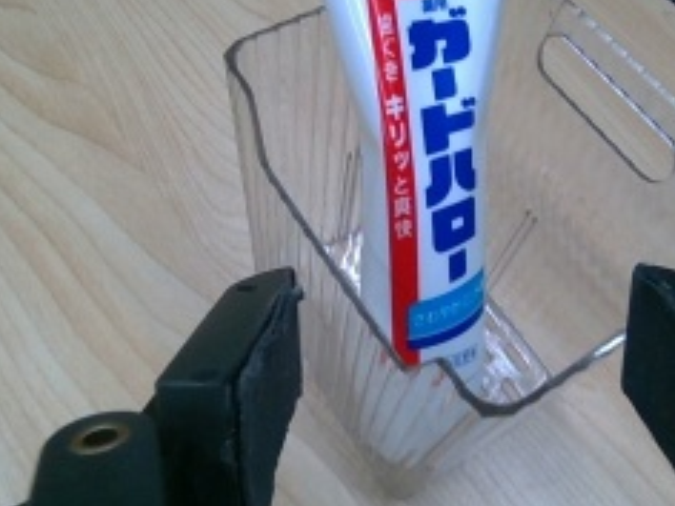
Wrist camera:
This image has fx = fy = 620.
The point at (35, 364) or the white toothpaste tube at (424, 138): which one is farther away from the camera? point at (35, 364)
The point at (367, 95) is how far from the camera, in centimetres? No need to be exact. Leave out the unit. 15
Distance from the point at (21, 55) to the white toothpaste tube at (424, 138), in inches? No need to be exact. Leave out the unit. 9
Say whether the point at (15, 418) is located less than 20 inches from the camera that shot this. Yep.
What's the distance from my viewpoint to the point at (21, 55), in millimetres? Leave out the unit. 289
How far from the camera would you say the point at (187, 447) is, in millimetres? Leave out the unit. 71
